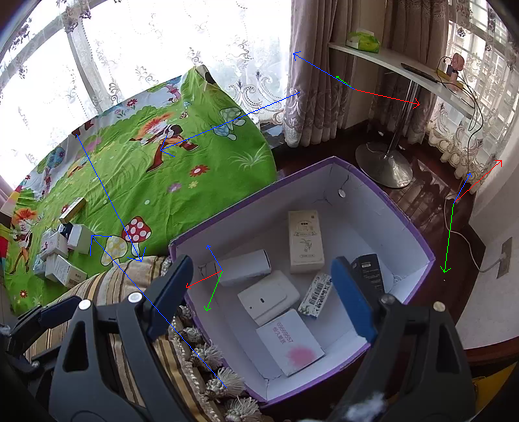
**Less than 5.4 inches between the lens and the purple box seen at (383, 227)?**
No.

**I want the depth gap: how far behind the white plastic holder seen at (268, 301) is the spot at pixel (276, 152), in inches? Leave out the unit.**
36.0

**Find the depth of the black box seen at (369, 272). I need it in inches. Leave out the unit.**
10.8

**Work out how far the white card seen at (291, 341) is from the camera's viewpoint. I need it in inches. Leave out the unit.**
9.1

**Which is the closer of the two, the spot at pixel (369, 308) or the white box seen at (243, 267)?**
spot at pixel (369, 308)

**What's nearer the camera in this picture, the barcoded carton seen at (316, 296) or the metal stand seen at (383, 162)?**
barcoded carton

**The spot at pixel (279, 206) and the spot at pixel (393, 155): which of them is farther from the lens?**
spot at pixel (393, 155)

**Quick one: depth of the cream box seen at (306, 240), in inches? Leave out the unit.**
12.1

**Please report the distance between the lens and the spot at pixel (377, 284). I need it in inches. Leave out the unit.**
10.2

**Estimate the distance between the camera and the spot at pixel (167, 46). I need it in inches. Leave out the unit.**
20.7

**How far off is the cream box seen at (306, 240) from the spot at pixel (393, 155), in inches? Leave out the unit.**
48.2

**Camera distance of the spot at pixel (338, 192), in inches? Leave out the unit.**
14.5

